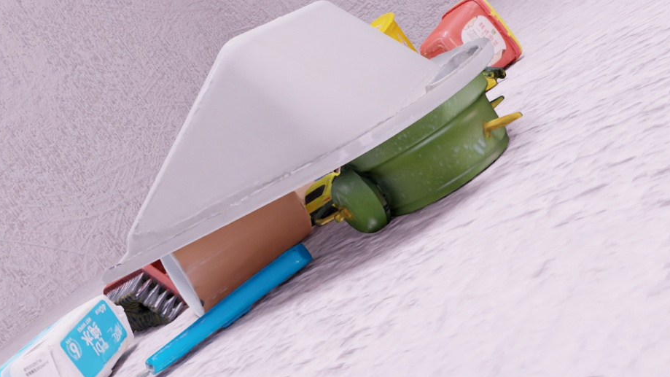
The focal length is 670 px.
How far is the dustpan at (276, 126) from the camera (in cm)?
48.7
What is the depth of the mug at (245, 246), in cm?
58.2
